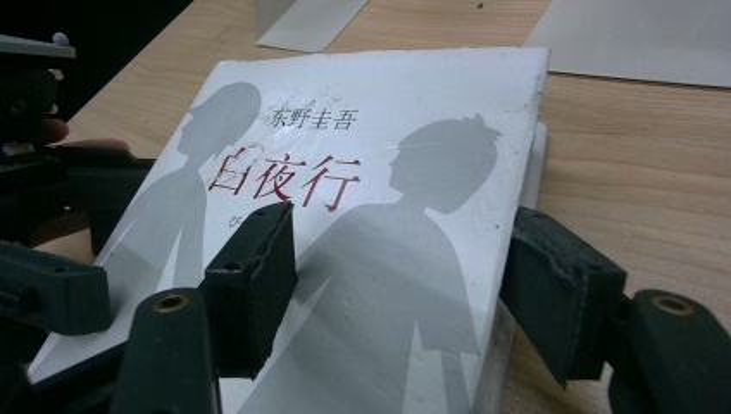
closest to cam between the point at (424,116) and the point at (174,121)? The point at (424,116)
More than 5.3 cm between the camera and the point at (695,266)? Yes
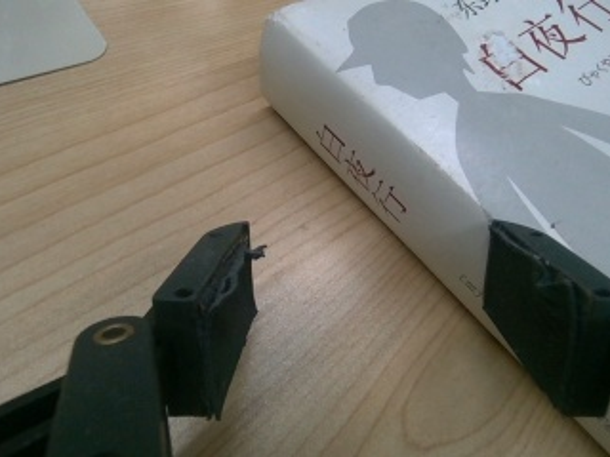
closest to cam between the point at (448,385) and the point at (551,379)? The point at (551,379)
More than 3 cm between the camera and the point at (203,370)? Yes
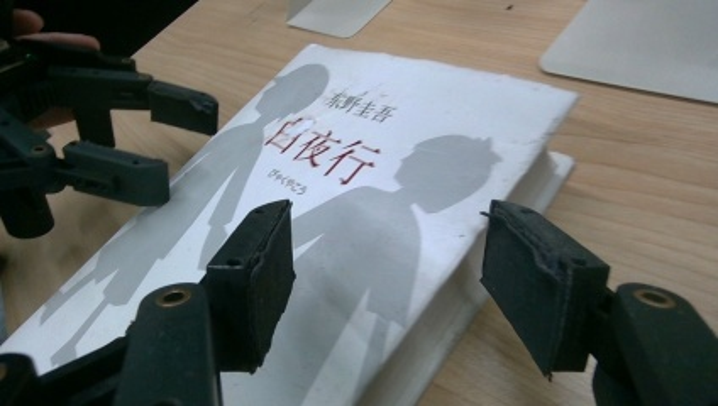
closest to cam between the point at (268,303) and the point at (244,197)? The point at (268,303)
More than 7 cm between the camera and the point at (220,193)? Yes
